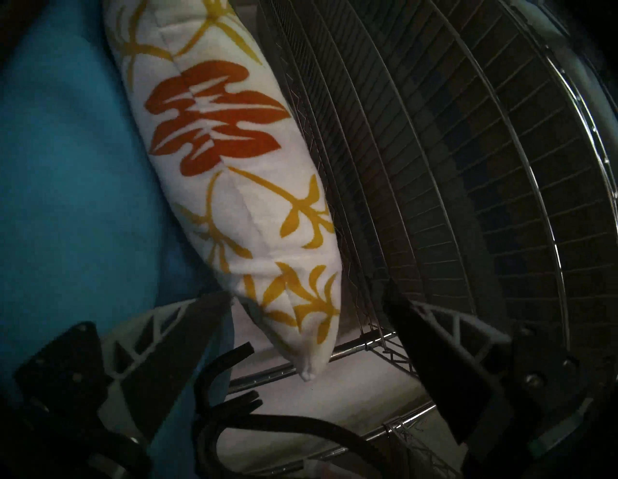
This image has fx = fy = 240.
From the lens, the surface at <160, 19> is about 9.1 centimetres away.
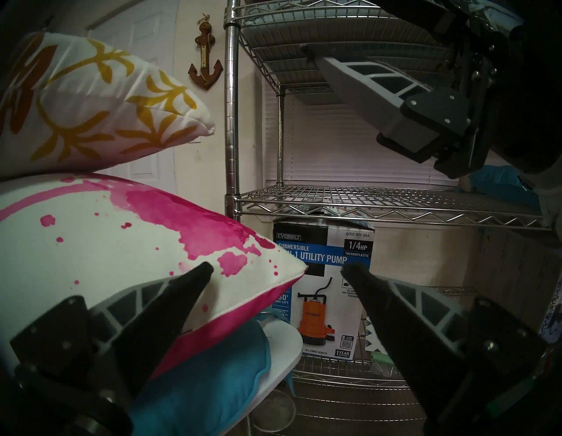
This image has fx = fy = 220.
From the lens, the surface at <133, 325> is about 6.2 centimetres away.
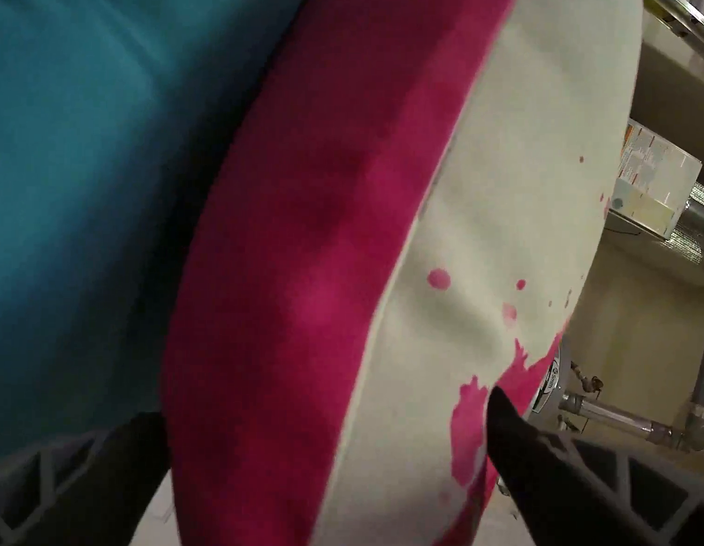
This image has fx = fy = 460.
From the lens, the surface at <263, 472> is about 7.6 centimetres away.
